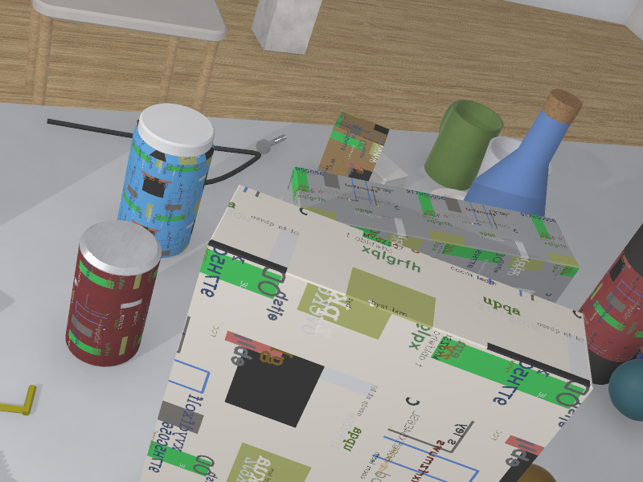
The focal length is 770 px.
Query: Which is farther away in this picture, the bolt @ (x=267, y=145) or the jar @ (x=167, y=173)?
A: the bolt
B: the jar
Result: A: the bolt
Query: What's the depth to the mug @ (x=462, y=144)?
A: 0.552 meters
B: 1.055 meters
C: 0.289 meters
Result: B: 1.055 meters
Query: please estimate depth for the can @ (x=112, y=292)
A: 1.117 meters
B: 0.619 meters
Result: B: 0.619 meters
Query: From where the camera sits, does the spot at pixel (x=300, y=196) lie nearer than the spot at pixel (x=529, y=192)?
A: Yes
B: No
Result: A: Yes
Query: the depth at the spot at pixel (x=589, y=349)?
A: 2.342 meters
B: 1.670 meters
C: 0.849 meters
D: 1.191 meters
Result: C: 0.849 meters
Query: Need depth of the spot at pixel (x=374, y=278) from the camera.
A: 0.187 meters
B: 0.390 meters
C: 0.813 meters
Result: B: 0.390 meters
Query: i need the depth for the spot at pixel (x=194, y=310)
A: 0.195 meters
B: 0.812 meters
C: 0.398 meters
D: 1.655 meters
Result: C: 0.398 meters
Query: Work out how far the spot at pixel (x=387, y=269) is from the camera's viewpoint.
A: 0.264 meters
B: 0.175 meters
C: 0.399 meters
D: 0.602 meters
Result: C: 0.399 meters
